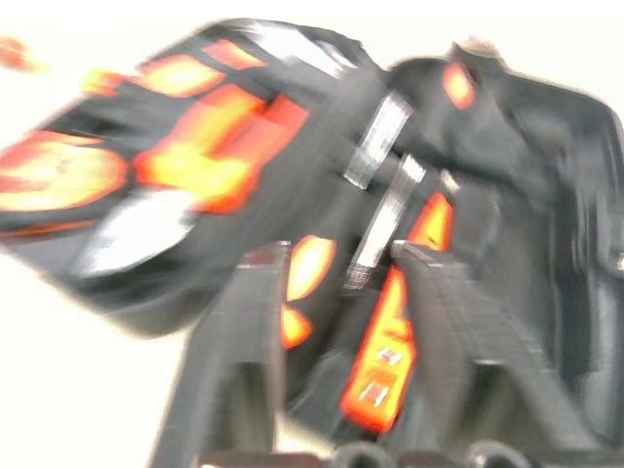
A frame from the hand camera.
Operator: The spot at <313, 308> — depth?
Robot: 0.150 metres from the camera.
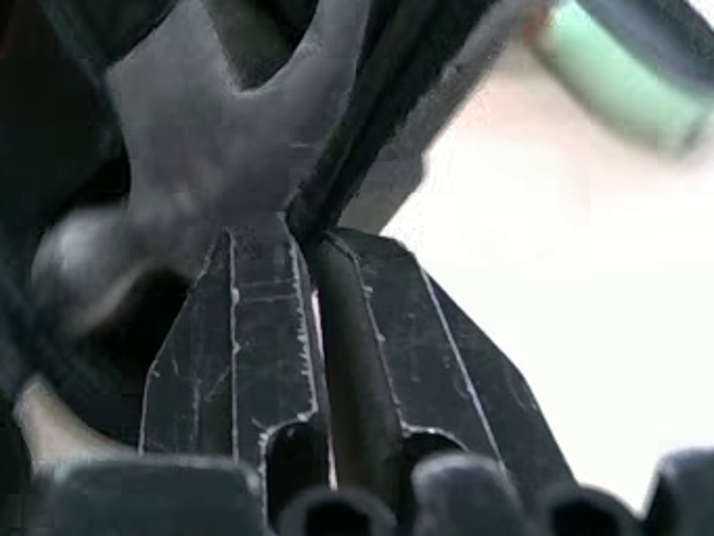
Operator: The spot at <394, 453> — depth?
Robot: 0.068 metres from the camera.
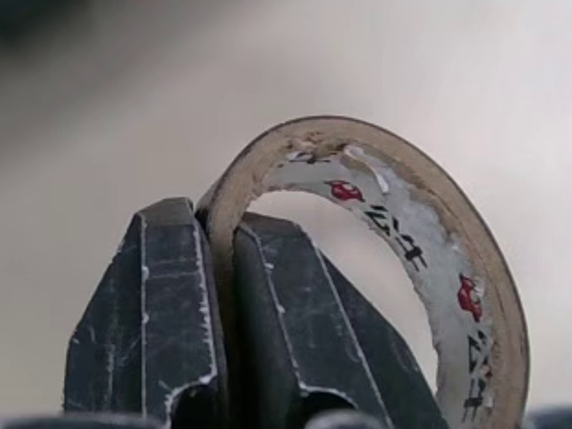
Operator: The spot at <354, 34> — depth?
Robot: 0.136 metres from the camera.
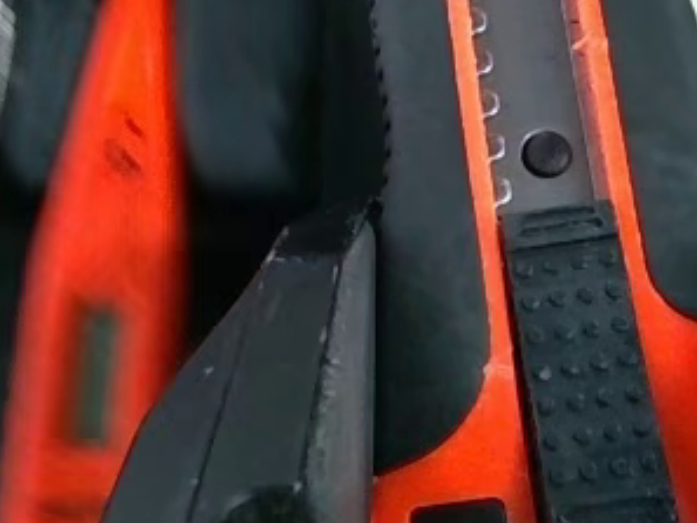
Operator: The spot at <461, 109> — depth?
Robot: 0.101 metres from the camera.
